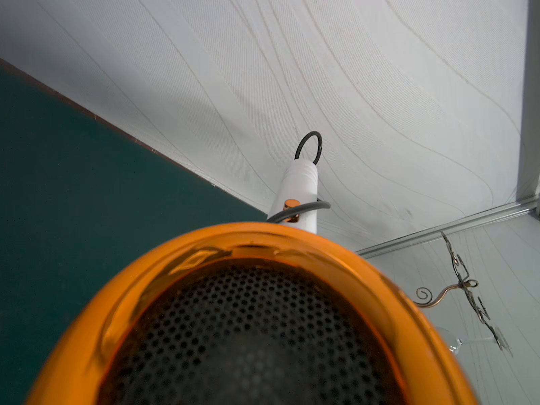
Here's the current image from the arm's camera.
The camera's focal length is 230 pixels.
Input: depth from camera for the point at (518, 290)
Output: approx. 0.706 m
Input: Depth of the point at (126, 62) from the viewer?
Output: approx. 0.270 m
Input: How far is it from the point at (518, 290) over to the point at (215, 165)?
Output: approx. 0.886 m
Input: What's the depth to the point at (469, 306)?
Output: approx. 0.752 m
Input: Distance of the point at (7, 137) from the lens?
Output: approx. 0.244 m
Input: depth of the point at (346, 23)
Output: approx. 0.280 m
Input: Is it the case that the point at (31, 104) is closer to the camera than the point at (215, 165)?
Output: yep
Input: Kindly provide the distance between the point at (346, 23) and the point at (126, 62).
Output: approx. 0.279 m
